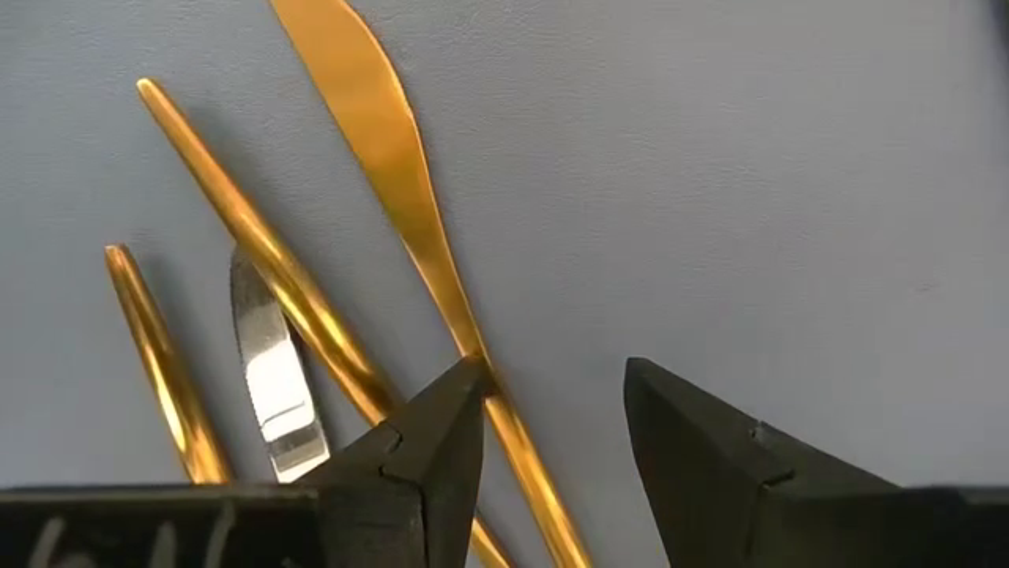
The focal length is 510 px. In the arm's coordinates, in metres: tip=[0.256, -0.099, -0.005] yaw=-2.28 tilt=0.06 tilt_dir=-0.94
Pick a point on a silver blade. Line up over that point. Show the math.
Silver blade: at (271, 355)
Spot straight below the gripper: (552, 361)
Offset right in the image ≈ -0.063 m
Offset up in the image ≈ 0.004 m
Image right, in the arm's axes = (cos(yaw), sin(yaw)) = (cos(-2.28), sin(-2.28)) = (-0.651, -0.759)
Image up, in the arm's axes = (-sin(yaw), cos(yaw)) = (0.759, -0.651)
Move = offset right · image right + offset up · image up = -0.063 · (-0.651, -0.759) + 0.004 · (0.759, -0.651) = (0.044, 0.045) m
Goal = tip + move = (0.256, -0.099) + (0.044, 0.045) = (0.300, -0.054) m
Length of the move = √(0.044² + 0.045²) = 0.063 m
Lined up to begin with (within 0.02 m)? 0.063 ≥ 0.02, so no
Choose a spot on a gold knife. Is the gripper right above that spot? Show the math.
Gold knife: at (379, 142)
Spot straight below the gripper: (552, 361)
Offset right in the image ≈ -0.035 m
Offset up in the image ≈ 0.049 m
Image right, in the arm's axes = (cos(yaw), sin(yaw)) = (cos(-2.28), sin(-2.28)) = (-0.651, -0.759)
Image up, in the arm's axes = (-sin(yaw), cos(yaw)) = (0.759, -0.651)
Move = offset right · image right + offset up · image up = -0.035 · (-0.651, -0.759) + 0.049 · (0.759, -0.651) = (0.060, -0.005) m
Goal = tip + move = (0.256, -0.099) + (0.060, -0.005) = (0.316, -0.104) m
Length of the move = √(0.060² + (-0.005)²) = 0.060 m
Lined up (within 0.02 m)? 0.060 ≥ 0.02, so no
